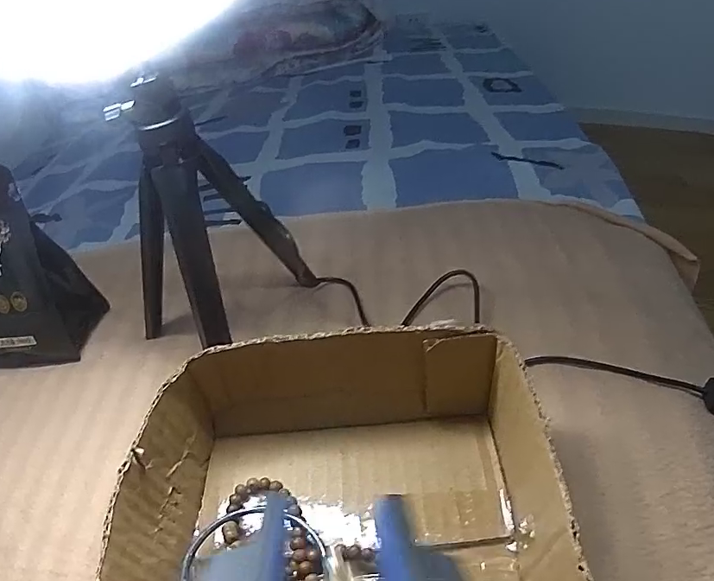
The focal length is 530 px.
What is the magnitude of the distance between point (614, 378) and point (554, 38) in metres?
1.386

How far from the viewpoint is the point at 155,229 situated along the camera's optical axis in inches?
12.60

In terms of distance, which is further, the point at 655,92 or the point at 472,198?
the point at 655,92

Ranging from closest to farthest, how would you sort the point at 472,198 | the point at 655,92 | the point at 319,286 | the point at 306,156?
the point at 319,286, the point at 472,198, the point at 306,156, the point at 655,92

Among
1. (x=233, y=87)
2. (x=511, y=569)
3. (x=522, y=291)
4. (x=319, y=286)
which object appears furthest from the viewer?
(x=233, y=87)

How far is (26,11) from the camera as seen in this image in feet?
0.699

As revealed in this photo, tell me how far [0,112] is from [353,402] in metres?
1.031

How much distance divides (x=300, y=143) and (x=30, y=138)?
704 mm

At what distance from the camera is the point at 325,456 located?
26.8cm

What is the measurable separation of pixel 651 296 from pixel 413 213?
0.695ft

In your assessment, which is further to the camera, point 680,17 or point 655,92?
point 655,92

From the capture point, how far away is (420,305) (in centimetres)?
36.4

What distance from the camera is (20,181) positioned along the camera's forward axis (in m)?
0.802

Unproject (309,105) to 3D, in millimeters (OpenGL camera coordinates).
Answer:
(-70, 291, -796)

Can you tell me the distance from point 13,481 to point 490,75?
900 mm

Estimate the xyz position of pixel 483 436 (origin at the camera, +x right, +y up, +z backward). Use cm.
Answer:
(6.7, -7.5, -26.7)

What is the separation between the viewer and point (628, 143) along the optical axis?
1.367 m

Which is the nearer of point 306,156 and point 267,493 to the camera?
point 267,493

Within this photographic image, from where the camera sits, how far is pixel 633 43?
1317mm

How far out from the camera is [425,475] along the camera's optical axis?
0.251 metres

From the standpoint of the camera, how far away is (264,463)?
0.268 meters

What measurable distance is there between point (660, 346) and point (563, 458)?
12.1 cm

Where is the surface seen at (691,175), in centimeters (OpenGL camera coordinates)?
(90.0, 34.2, -121.2)
